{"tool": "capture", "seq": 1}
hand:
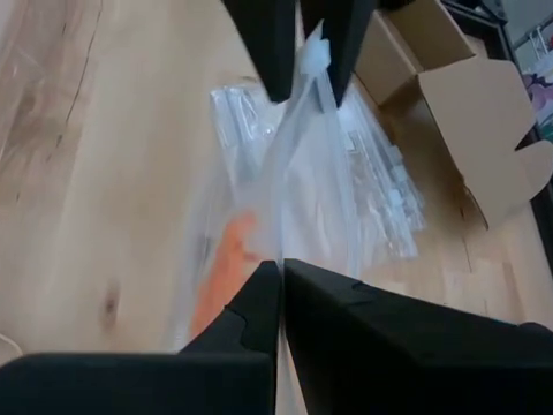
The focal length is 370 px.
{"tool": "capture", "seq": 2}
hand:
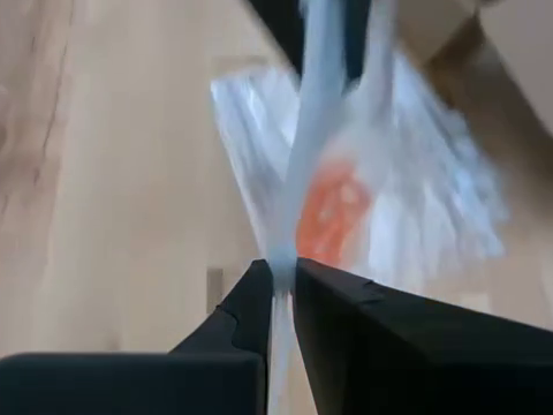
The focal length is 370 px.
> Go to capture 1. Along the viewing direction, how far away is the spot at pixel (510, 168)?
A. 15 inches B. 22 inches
A.
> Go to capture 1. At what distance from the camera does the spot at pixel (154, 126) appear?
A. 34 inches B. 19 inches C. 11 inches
C.
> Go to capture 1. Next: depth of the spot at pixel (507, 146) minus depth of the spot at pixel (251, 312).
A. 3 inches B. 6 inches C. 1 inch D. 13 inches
D.
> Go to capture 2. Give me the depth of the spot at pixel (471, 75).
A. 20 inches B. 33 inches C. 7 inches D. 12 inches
D.
